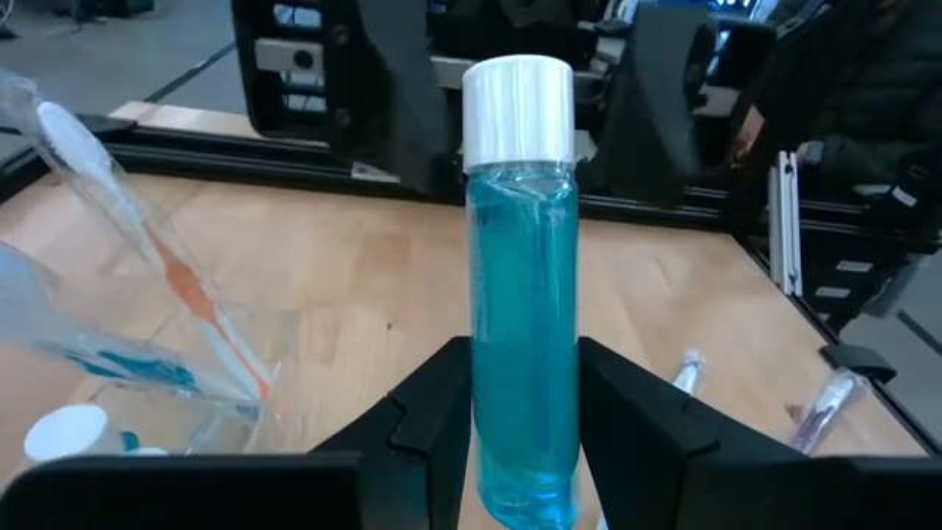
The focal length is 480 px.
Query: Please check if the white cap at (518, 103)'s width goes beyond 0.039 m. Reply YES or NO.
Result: NO
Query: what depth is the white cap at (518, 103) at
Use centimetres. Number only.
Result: 8.7
